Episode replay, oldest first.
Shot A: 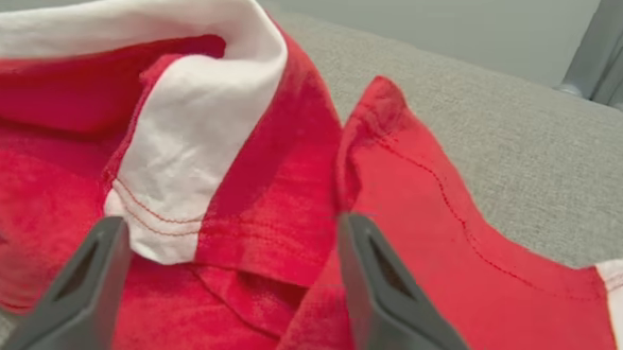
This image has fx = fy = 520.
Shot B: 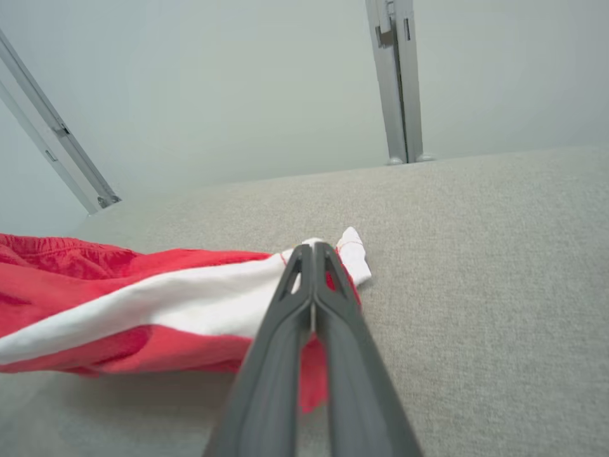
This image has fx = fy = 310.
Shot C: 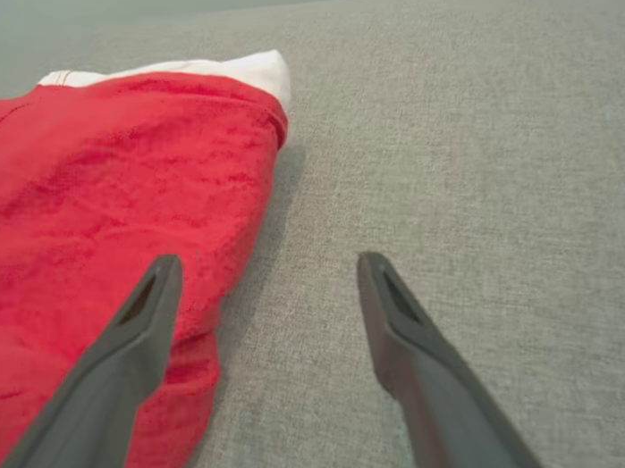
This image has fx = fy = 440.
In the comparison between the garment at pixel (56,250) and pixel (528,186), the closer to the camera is the garment at pixel (56,250).
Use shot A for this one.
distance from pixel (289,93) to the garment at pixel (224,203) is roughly 4.6 cm
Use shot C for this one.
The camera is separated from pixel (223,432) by 14.8 cm.
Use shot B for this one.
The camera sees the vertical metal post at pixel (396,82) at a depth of 60.8 cm.
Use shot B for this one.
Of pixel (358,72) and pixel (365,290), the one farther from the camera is pixel (358,72).
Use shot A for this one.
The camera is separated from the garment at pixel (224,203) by 18.8 cm.
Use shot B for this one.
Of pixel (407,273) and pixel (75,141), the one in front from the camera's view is pixel (407,273).
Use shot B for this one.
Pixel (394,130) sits 66.7 cm from the camera.
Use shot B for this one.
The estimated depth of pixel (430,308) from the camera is 21.7 cm.
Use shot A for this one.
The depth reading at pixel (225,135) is 17.7 cm.
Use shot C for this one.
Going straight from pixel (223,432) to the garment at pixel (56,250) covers 8.9 cm.
